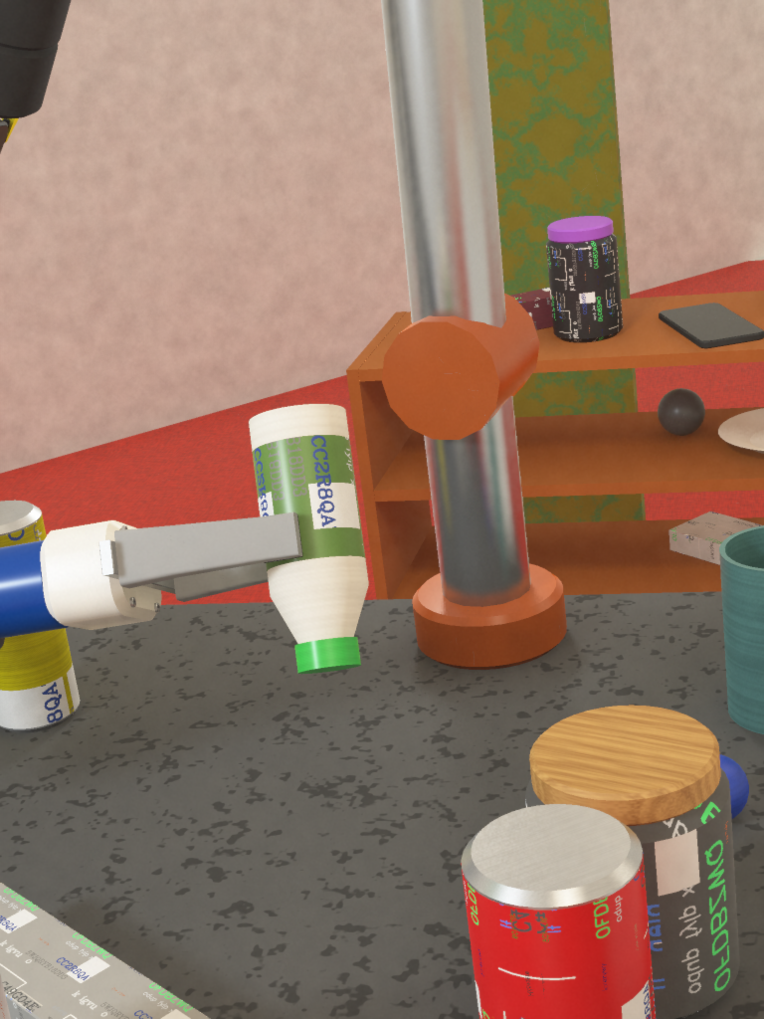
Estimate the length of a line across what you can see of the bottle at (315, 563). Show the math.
Physical size ~ 12.5 cm
Endpoints: (296, 406), (329, 671)
Size in pixels = sqrt((329 - 296)**2 + (671 - 406)**2) = 267 px
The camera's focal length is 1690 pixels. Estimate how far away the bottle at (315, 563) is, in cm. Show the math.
Distance = focal length * physical size / size in pixels = 1690 * 12.5 / 267 = 79.1 cm
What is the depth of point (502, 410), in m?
1.000
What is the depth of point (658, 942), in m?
0.683
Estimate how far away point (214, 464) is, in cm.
398.2
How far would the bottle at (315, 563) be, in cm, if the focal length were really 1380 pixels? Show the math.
Distance = focal length * physical size / size in pixels = 1380 * 12.5 / 267 = 64.6 cm
